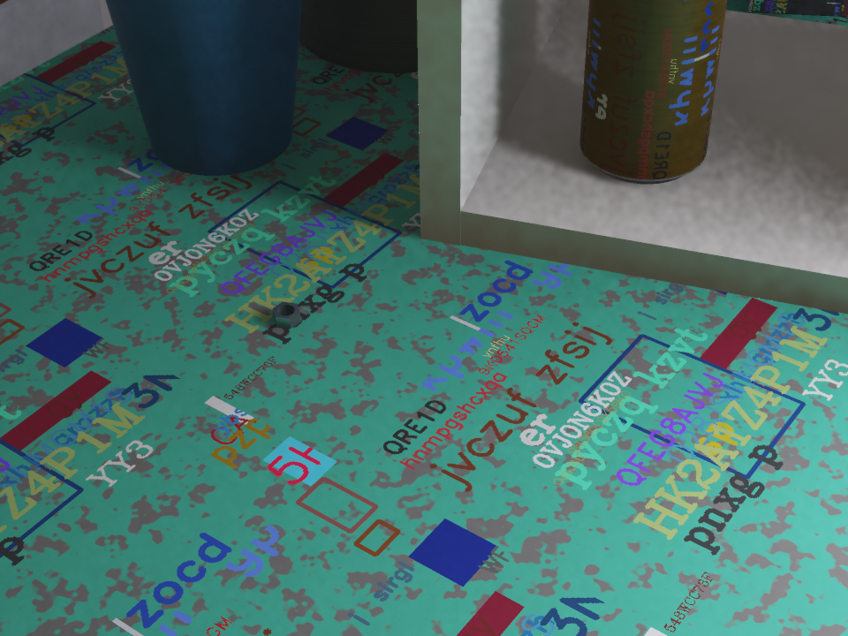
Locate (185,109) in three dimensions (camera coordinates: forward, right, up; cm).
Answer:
(60.5, -10.0, 8.8)

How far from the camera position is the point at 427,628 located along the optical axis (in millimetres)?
439

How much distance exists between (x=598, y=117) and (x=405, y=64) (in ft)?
0.476

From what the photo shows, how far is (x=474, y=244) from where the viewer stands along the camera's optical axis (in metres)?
0.588

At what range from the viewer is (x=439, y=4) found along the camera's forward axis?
20.63 inches

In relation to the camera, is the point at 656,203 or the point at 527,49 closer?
the point at 656,203

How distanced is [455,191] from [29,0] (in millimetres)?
1170

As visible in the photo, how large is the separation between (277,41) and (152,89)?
0.057m

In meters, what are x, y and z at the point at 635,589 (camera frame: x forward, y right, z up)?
(0.450, 0.066, -0.085)

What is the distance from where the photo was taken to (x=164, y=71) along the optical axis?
1.947 feet

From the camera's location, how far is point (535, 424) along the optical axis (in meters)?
0.508

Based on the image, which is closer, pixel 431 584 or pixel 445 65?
pixel 431 584

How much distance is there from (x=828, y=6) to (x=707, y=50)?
0.210 m

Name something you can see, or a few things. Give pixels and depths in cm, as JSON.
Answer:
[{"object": "nut", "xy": [289, 312], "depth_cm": 55.5}]

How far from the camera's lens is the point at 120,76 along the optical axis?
2.294 ft

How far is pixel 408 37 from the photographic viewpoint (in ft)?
2.252

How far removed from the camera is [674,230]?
56.8 centimetres

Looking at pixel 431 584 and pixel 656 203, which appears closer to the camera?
pixel 431 584
